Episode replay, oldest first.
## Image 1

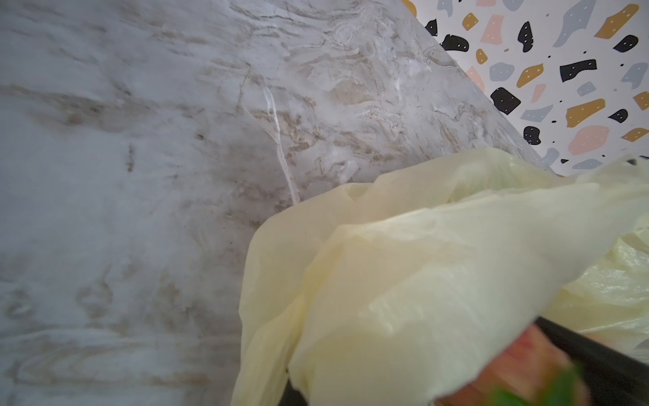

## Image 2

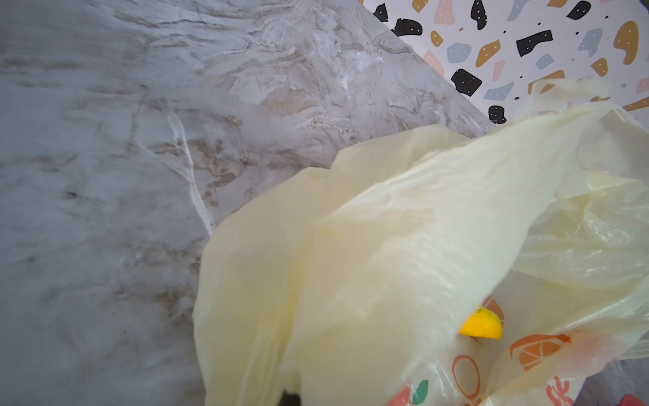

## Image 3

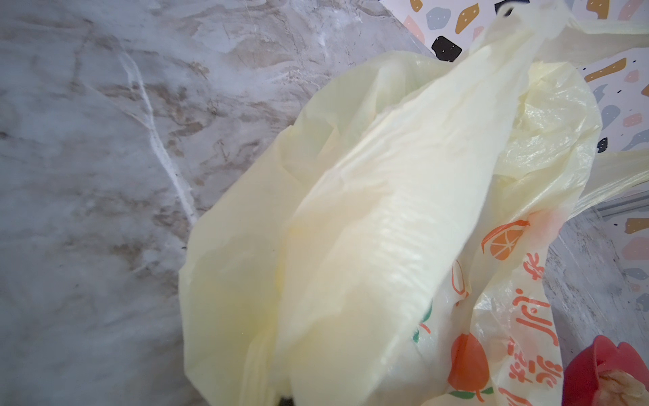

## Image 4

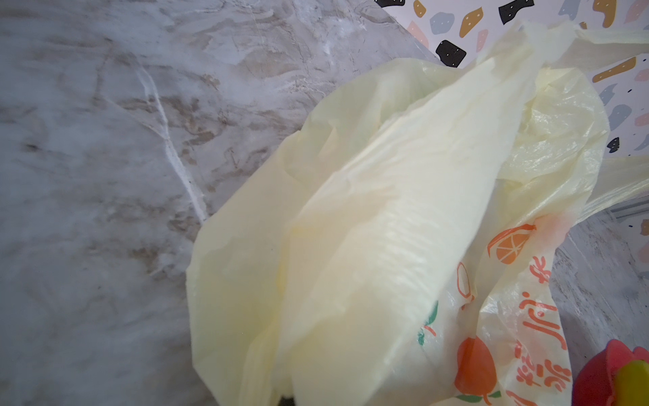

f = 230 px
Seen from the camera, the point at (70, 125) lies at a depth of 119 millimeters.
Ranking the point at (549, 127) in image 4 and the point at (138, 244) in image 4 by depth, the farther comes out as the point at (549, 127) in image 4.
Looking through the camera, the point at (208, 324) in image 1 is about 126 millimeters away.
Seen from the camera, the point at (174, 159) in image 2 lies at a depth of 147 millimeters.
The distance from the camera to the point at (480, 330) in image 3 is 166 millimeters.
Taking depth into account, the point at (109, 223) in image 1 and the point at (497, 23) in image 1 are 562 millimeters apart.
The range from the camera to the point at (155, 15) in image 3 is 157 millimeters.
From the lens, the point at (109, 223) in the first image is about 119 millimeters away.
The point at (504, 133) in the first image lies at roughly 401 millimeters from the camera.
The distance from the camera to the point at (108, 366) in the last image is 96 millimeters.
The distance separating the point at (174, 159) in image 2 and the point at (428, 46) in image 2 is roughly 446 millimeters.
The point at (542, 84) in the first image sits 410 millimeters from the camera.
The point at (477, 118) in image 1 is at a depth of 367 millimeters.
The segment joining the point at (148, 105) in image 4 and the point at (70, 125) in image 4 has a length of 37 millimeters.
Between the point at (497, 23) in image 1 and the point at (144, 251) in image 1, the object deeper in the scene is the point at (497, 23) in image 1.
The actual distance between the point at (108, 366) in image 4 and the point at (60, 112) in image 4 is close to 121 millimeters.
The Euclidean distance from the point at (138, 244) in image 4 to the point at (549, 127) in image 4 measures 308 millimeters.
